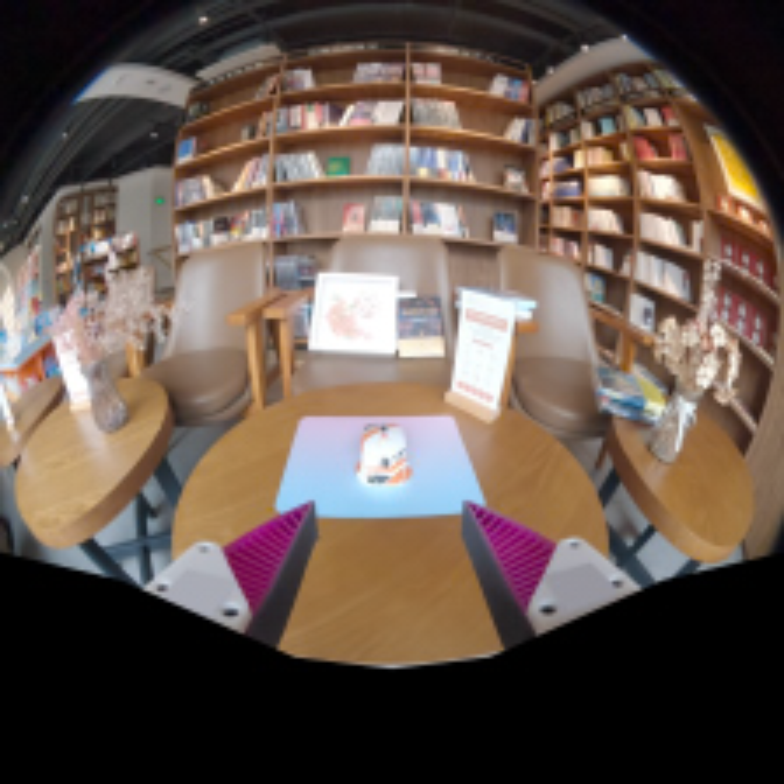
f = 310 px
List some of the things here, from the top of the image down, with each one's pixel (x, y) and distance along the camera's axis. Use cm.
book: [337, 166], 161.0 cm
book: [355, 211], 183.0 cm
brown leather chair: [421, 264], 105.4 cm
white framed picture: [355, 313], 102.1 cm
book: [421, 334], 100.4 cm
white sign stand: [484, 341], 49.5 cm
brown leather chair: [558, 362], 103.6 cm
brown leather chair: [211, 365], 91.2 cm
book: [617, 386], 56.9 cm
pink and blue mousepad: [323, 449], 44.4 cm
round wooden side table: [372, 589], 26.0 cm

